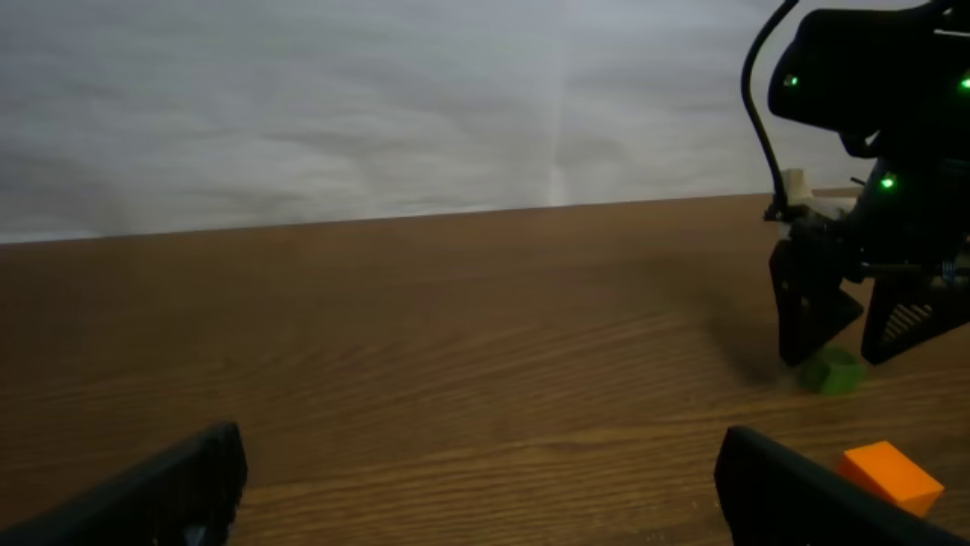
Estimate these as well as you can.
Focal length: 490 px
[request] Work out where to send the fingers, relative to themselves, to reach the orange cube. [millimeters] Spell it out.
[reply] One hundred eighty-five millimetres right / one hundred three millimetres down / eighty-nine millimetres forward
